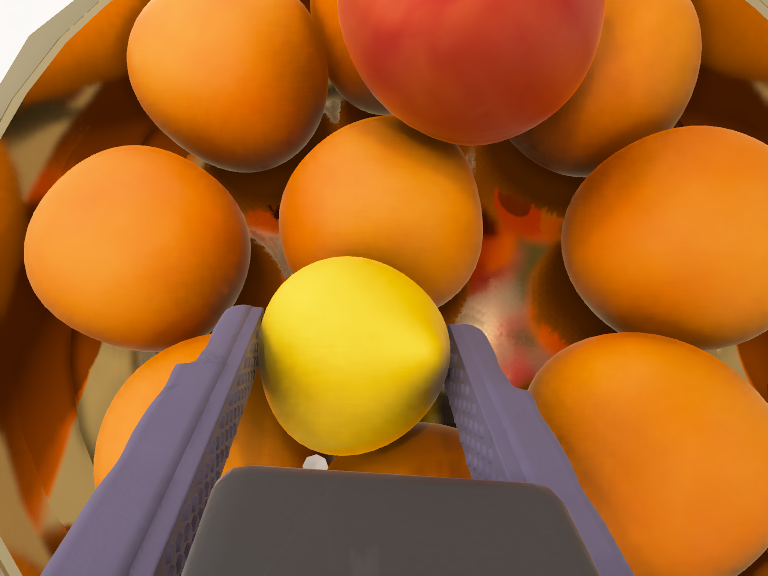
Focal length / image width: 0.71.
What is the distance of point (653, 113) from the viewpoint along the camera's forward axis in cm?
19.9

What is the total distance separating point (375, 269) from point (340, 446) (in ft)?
0.155

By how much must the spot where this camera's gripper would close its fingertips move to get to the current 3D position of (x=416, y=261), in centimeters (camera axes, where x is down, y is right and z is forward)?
(-2.5, 1.9, 1.3)

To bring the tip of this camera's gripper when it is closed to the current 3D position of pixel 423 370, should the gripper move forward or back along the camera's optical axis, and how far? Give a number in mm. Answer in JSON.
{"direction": "back", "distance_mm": 37}

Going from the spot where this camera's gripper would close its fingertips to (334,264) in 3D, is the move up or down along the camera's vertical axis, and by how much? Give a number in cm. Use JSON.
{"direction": "up", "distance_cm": 2.2}

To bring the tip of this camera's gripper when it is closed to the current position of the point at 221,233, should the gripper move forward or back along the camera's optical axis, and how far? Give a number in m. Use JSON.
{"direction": "forward", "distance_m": 0.030}

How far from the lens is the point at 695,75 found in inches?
8.07

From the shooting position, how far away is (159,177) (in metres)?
0.190

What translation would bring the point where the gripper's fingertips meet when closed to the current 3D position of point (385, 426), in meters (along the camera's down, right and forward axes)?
(0.019, 0.009, -0.028)

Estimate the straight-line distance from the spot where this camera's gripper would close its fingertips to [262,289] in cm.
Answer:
9.3

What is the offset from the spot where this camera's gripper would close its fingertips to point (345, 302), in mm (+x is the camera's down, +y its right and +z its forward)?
(-12, -1, -31)

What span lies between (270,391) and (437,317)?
0.159ft

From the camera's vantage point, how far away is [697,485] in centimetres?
14.3

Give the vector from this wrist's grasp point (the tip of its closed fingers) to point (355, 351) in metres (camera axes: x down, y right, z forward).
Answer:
(-0.001, 0.002, -0.036)

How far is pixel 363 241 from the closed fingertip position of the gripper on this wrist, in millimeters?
31

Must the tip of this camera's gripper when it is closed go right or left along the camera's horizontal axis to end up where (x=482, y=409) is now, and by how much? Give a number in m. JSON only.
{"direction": "right", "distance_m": 0.031}

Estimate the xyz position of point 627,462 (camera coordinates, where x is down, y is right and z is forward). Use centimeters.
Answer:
(4.7, 6.5, 14.8)

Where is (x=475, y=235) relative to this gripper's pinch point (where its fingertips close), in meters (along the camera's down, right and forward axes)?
(-0.034, 0.041, 0.028)

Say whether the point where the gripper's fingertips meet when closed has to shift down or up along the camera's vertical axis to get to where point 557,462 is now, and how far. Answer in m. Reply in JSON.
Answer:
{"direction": "down", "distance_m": 0.018}

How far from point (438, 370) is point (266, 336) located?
1.83 inches
